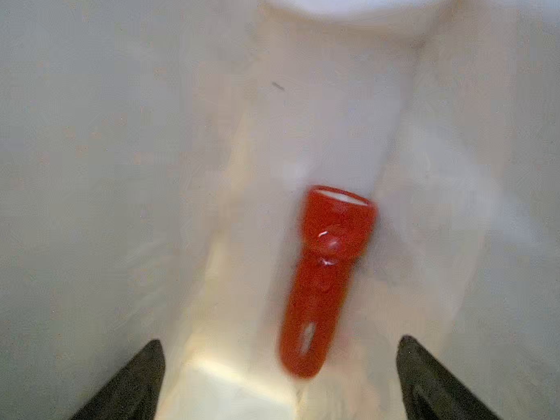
Is the gap between the fingertips and the red flashlight at (x=327, y=281) smaller than 200 mm?
[1] No
[2] Yes
Answer: 2
